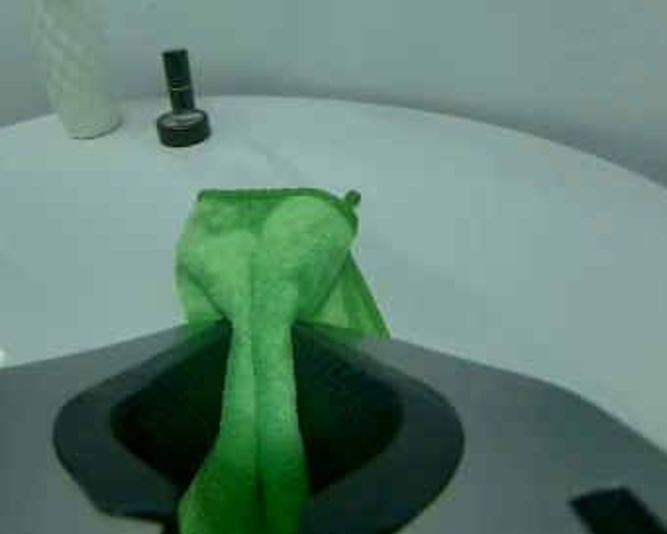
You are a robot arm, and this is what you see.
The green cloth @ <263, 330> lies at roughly 4.2 inches from the camera.
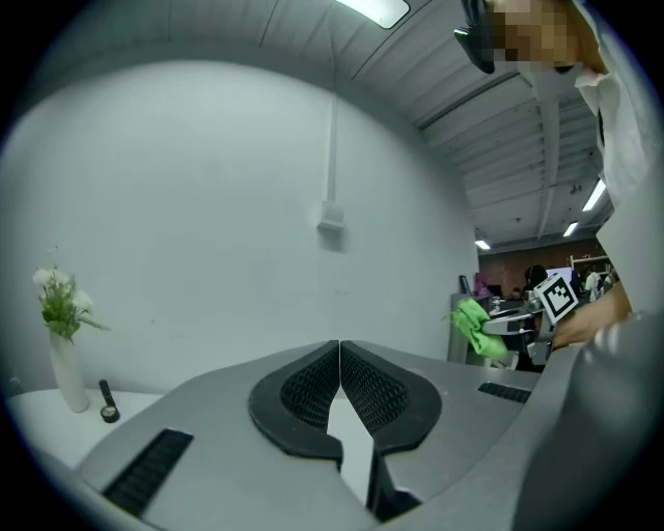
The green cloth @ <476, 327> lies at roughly 9.1 inches from the camera.
